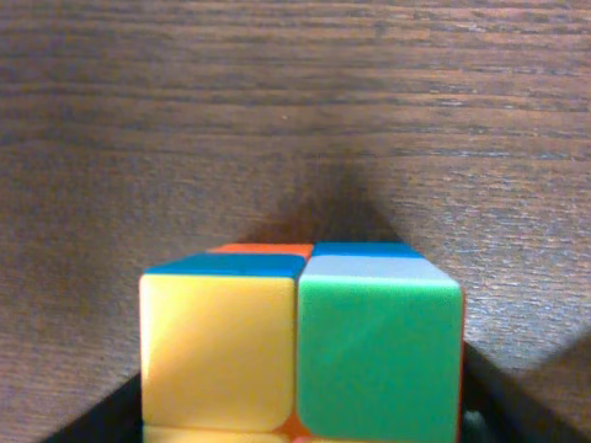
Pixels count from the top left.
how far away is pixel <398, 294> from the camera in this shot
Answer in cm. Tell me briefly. The distance between the lens and pixel <398, 294> is 6.0 centimeters.
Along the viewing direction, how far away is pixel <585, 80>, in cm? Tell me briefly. The camera sees pixel <585, 80> at a depth of 9.9 centimeters.
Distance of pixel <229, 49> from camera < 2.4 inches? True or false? false
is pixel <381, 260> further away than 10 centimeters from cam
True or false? false
